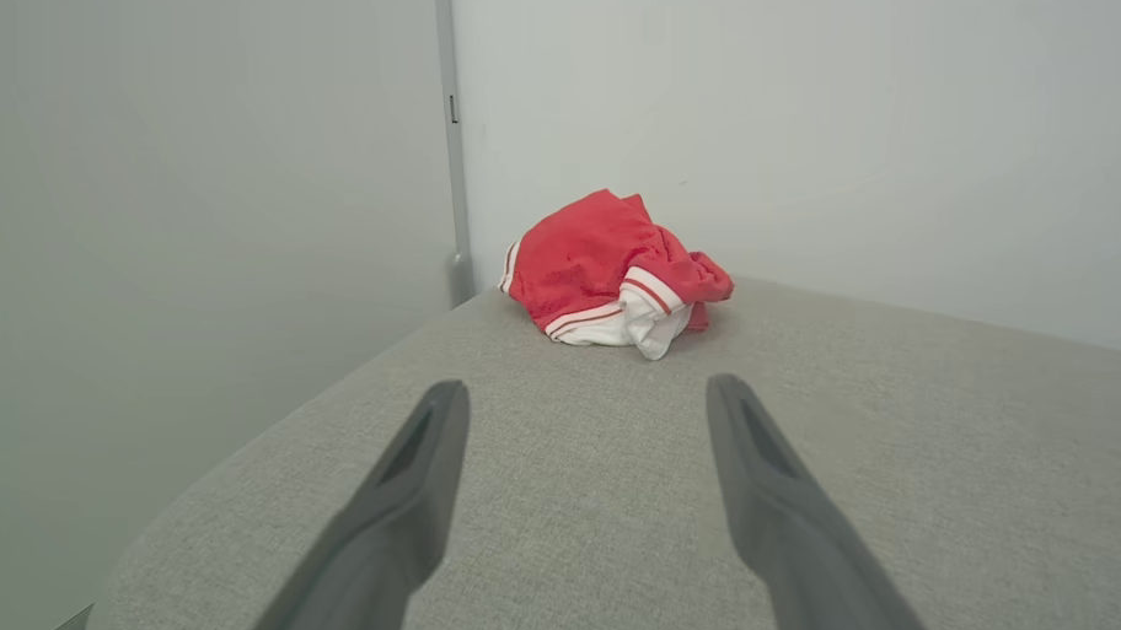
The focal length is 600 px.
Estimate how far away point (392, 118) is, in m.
0.737
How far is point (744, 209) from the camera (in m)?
0.747
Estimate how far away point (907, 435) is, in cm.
34.1
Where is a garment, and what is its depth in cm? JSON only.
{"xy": [633, 275], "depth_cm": 40.0}
